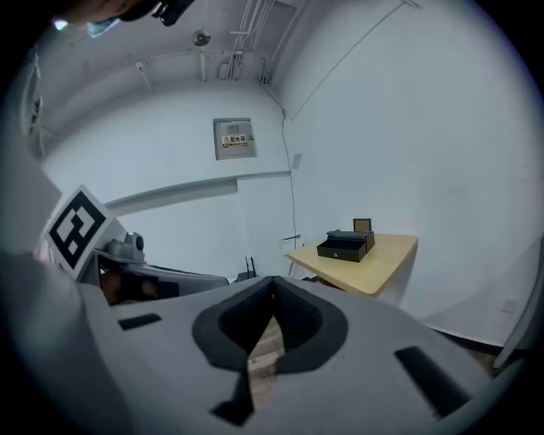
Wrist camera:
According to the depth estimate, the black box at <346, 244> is 26 in from the camera.
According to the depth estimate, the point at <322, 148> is 43 in from the camera.
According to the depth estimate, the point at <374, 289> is 12 in from the camera.
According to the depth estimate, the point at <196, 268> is 47 in from the camera.
